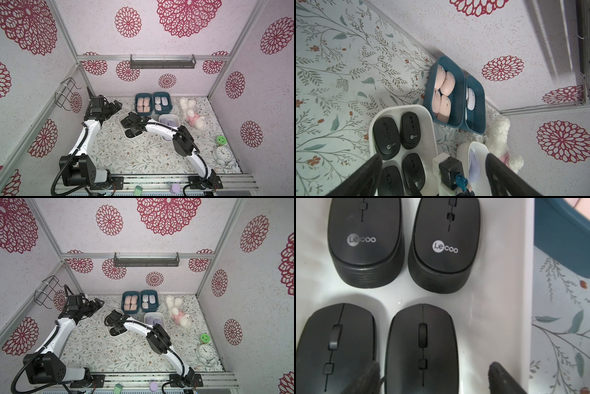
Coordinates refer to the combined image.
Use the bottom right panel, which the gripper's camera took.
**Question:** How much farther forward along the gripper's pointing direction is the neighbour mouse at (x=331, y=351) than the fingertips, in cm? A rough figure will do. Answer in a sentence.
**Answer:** In the gripper's forward direction, the gap from the tips to the neighbour mouse at (x=331, y=351) measures 2 cm.

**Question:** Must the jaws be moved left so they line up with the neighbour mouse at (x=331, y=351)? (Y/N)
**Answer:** Y

